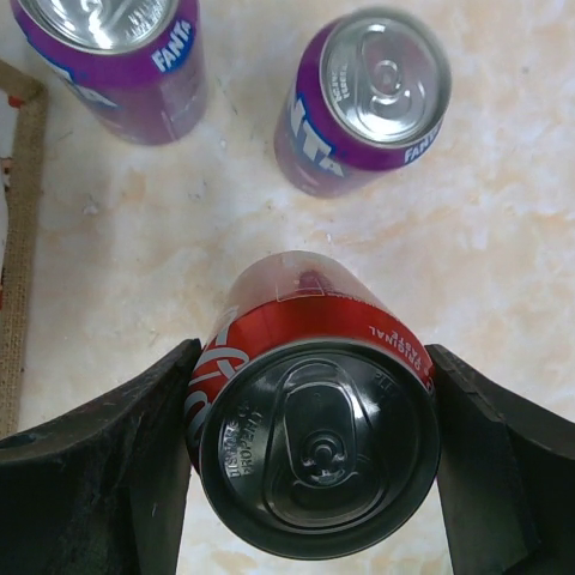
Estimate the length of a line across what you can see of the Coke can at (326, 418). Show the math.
Actual size ≈ 6.3 cm
Opposite edges: (200, 359), (435, 469)
Size in the image = √((435 - 200)² + (469 - 359)²) = 259 px
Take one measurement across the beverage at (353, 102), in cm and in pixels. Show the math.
Actual size ≈ 6.1 cm
Opposite edges: (295, 81), (437, 132)
Size in the image = √((437 - 295)² + (132 - 81)²) = 151 px
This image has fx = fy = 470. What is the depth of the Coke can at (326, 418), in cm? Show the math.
Depth = focal length × actual size / size in the image = 470 × 6.3 / 259 = 11.4 cm
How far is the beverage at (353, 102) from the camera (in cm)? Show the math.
Depth = focal length × actual size / size in the image = 470 × 6.1 / 151 = 19.0 cm
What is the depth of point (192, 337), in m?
0.281
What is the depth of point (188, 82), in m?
0.205
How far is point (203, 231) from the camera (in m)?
0.279
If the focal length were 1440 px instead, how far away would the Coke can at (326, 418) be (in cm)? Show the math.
Depth = focal length × actual size / size in the image = 1440 × 6.3 / 259 = 35.0 cm
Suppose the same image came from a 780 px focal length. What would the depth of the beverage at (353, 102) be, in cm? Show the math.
Depth = focal length × actual size / size in the image = 780 × 6.1 / 151 = 31.5 cm
